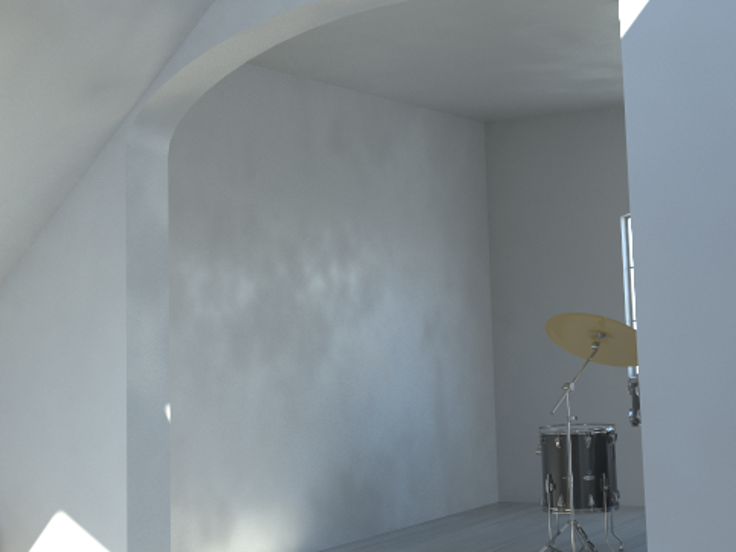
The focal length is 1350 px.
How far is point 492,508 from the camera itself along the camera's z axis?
1012 cm

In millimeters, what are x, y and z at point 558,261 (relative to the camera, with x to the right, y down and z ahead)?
(1453, -109, 10264)

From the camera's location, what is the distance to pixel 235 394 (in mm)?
7885

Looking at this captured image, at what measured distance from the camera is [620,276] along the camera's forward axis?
32.7ft

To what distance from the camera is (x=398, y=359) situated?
9387 mm

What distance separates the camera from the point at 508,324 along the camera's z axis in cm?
1049

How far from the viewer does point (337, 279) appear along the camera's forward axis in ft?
28.9

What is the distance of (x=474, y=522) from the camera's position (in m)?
9.44

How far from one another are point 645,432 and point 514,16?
4254 millimetres

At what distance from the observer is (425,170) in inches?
387

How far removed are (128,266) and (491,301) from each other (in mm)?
5243

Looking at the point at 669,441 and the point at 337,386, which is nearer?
the point at 669,441

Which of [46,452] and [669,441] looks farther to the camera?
[46,452]

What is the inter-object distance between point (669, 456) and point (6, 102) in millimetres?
3140

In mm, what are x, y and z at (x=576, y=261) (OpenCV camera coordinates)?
(1581, -108, 10182)

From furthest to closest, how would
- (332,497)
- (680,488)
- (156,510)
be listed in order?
(332,497) → (156,510) → (680,488)

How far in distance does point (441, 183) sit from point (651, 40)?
6.90 meters

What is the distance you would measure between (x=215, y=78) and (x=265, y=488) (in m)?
3.12

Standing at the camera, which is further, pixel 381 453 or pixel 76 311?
pixel 381 453

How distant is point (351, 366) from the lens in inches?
350

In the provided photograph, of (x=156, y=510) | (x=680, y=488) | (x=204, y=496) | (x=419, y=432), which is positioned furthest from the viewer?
(x=419, y=432)

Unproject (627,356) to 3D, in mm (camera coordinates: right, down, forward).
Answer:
(1443, 446, 7510)

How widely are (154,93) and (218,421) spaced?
2628 millimetres
